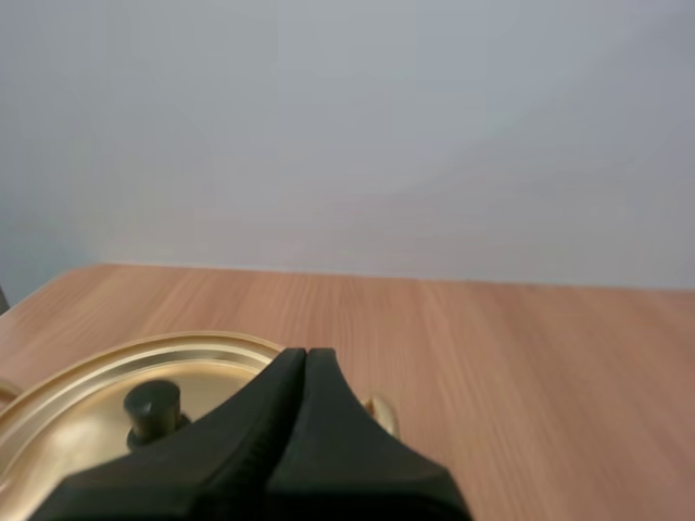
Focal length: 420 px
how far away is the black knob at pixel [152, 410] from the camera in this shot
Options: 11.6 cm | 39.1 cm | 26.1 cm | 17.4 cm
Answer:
17.4 cm
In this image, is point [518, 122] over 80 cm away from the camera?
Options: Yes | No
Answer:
No
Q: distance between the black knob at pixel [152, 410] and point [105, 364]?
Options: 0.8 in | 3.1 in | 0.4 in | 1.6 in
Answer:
3.1 in
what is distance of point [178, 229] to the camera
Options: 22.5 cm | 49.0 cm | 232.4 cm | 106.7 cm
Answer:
49.0 cm
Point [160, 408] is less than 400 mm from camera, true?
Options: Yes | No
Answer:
Yes
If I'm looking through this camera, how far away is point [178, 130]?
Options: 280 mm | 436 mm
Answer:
436 mm
